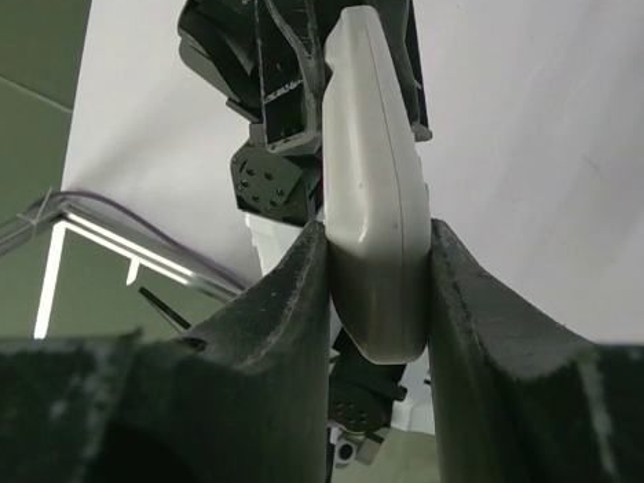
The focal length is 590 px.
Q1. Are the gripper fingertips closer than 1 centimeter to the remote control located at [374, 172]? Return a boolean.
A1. False

